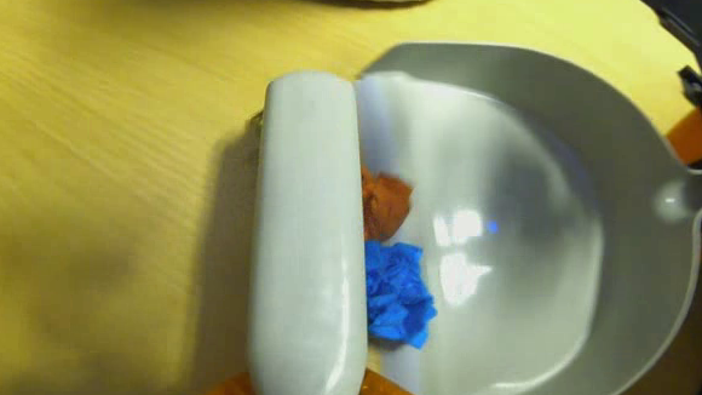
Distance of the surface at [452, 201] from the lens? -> 18.9cm
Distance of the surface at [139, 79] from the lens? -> 18.5cm
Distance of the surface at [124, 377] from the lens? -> 13.8cm
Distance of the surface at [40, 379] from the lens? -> 12.4cm
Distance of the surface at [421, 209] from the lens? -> 18.1cm
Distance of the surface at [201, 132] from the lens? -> 18.3cm
